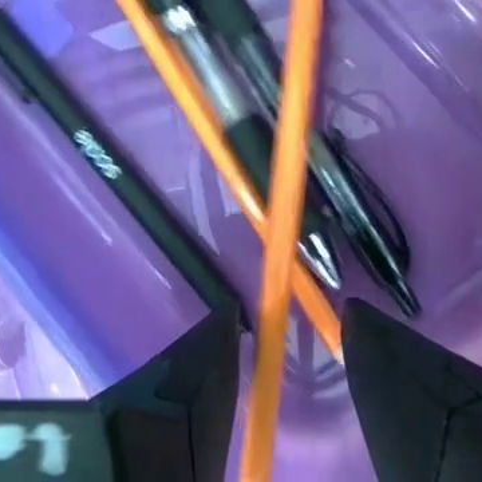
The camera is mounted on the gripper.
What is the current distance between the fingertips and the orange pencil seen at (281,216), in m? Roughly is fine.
Approximately 0.03 m.
